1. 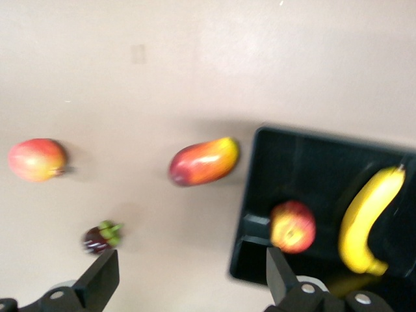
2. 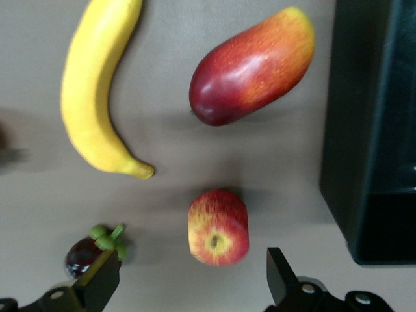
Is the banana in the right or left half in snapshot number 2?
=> Left
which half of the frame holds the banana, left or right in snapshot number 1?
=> Right
